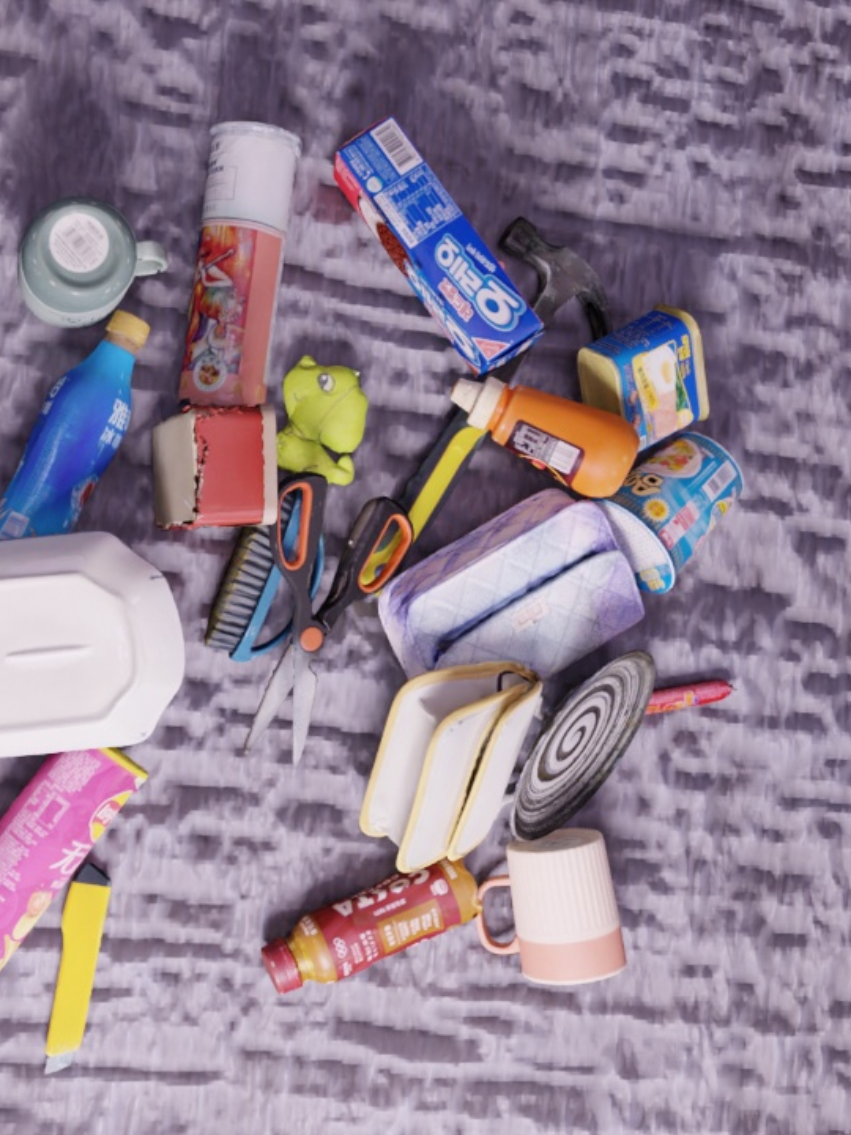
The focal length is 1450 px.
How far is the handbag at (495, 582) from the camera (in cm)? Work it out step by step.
Edge pixels: (401, 667), (617, 538)
Physical size across the line of sight ≈ 20.0 cm
Size in the image = sqrt((617 - 401)^2 + (667 - 538)^2) = 252 px
Distance from the camera = focal length * physical size / size in the image = 1450 * 20.0 / 252 = 115.1 cm
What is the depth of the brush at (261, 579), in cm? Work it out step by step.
Edge pixels: (310, 474), (239, 661)
Physical size across the line of sight ≈ 15.6 cm
Size in the image = sqrt((310 - 239)^2 + (661 - 474)^2) = 200 px
Distance from the camera = focal length * physical size / size in the image = 1450 * 15.6 / 200 = 113.1 cm
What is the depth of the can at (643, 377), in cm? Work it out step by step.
Edge pixels: (581, 400), (701, 340)
Physical size across the line of sight ≈ 10.9 cm
Size in the image = sqrt((701 - 581)^2 + (400 - 340)^2) = 134 px
Distance from the camera = focal length * physical size / size in the image = 1450 * 10.9 / 134 = 117.9 cm
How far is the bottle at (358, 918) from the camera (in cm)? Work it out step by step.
Edge pixels: (268, 973), (474, 878)
Physical size across the line of sight ≈ 18.0 cm
Size in the image = sqrt((474 - 268)^2 + (973 - 878)^2) = 227 px
Distance from the camera = focal length * physical size / size in the image = 1450 * 18.0 / 227 = 115.0 cm
